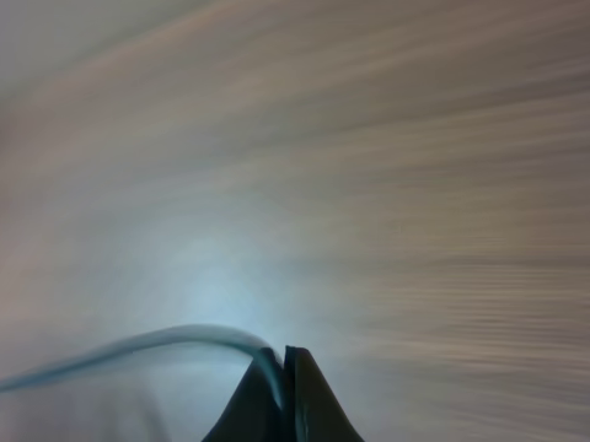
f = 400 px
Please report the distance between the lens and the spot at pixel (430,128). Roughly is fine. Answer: 26 cm
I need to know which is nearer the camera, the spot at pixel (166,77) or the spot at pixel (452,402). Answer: the spot at pixel (452,402)
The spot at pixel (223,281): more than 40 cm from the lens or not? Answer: nope
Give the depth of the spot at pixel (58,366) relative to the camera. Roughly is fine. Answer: 32 cm
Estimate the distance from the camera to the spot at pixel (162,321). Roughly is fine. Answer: 29 cm
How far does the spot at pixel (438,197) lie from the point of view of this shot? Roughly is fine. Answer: 24 cm
